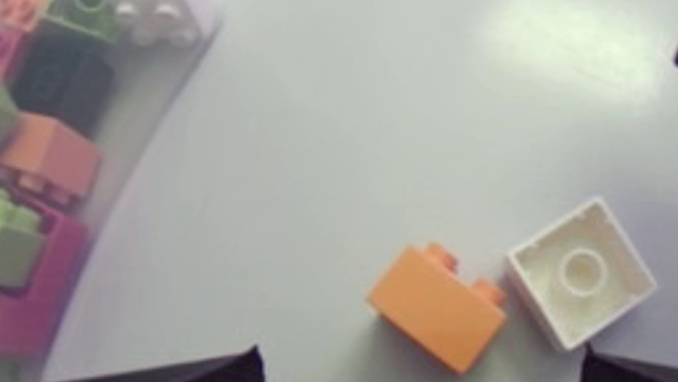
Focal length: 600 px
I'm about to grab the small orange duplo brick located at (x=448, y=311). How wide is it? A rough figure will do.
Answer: 2 centimeters
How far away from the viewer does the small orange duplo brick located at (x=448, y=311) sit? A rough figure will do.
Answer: 15 centimeters
